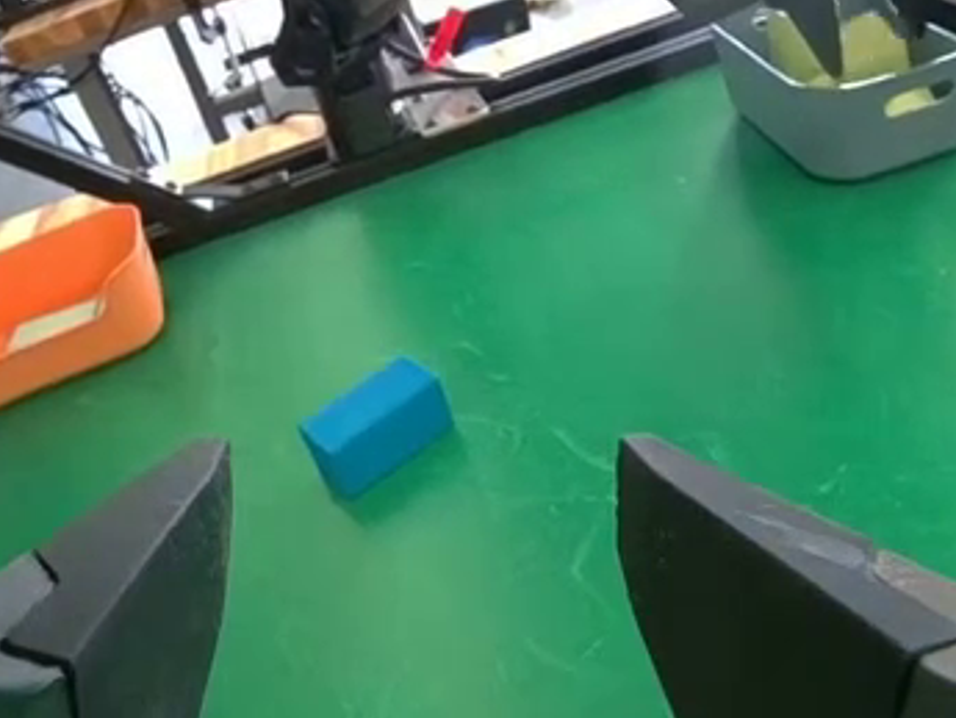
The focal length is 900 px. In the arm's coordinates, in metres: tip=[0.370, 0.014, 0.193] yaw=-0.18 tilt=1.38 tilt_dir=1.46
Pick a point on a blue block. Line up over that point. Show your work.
Blue block: at (372, 431)
Going straight down, the gripper lands: below the picture
Error right in the picture ~ -0.056 m
Error up in the picture ~ 0.220 m
Picture right, in the arm's axes = (cos(yaw), sin(yaw)) = (cos(-0.18), sin(-0.18)) = (0.984, -0.179)
Picture up, in the arm's axes = (-sin(yaw), cos(yaw)) = (0.179, 0.984)
Move = error right * picture right + error up * picture up = -0.056 * (0.984, -0.179) + 0.220 * (0.179, 0.984) = (-0.016, 0.227) m
Target = tip + move = (0.370, 0.014) + (-0.016, 0.227) = (0.354, 0.241) m
Length of the move = sqrt((-0.016)**2 + 0.227**2) = 0.228 m
Lined up to begin with (within 0.02 m)? 0.228 >= 0.02, so no
